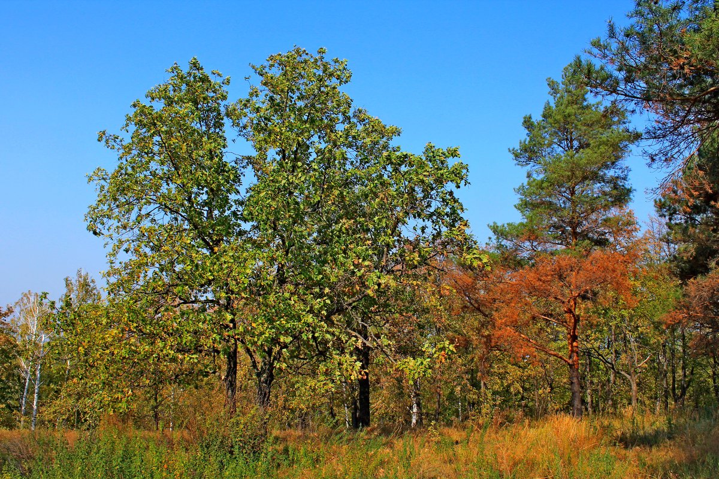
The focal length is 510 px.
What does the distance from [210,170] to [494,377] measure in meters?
30.3

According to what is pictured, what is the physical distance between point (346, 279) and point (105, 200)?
632 centimetres

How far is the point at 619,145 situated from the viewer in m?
25.0

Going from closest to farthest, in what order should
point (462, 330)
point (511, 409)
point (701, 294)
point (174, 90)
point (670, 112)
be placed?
point (670, 112) → point (174, 90) → point (701, 294) → point (462, 330) → point (511, 409)

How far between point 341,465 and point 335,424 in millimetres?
6869

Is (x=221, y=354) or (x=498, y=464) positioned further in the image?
(x=221, y=354)

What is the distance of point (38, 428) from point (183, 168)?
7.61 meters

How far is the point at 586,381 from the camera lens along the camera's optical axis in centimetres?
4359

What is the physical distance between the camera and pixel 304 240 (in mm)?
12734

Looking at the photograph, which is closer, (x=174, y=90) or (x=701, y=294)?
(x=174, y=90)

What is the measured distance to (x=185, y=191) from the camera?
12688mm

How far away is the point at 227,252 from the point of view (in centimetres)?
1156

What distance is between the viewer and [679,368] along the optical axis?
49.9 metres

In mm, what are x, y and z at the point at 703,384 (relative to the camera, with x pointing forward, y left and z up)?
(48031, -32299, -13577)

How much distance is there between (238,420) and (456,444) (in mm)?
5254

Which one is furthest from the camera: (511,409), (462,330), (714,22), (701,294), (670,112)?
(511,409)

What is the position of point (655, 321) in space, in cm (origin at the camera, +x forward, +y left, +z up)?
(2472, -1431, -395)

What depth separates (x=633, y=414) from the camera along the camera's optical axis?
16250mm

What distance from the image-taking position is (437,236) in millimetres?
13297

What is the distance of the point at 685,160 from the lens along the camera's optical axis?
11516 mm

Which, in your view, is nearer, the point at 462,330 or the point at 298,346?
the point at 298,346

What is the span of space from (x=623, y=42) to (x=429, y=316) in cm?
1152

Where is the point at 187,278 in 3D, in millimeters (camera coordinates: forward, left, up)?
(11672, 3928, -895)
